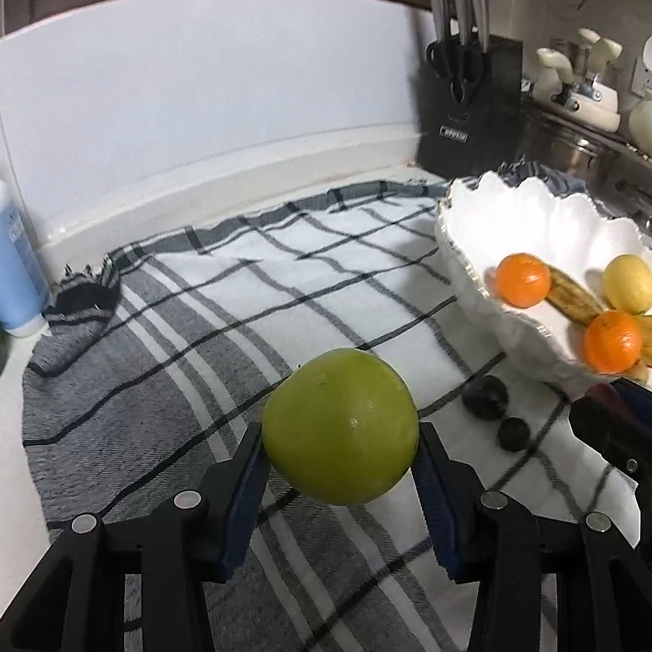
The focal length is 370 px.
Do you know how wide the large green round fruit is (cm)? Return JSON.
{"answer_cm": 4.3}
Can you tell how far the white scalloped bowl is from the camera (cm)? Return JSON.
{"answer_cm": 31.5}
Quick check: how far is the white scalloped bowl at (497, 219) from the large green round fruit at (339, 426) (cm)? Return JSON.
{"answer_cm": 30.3}
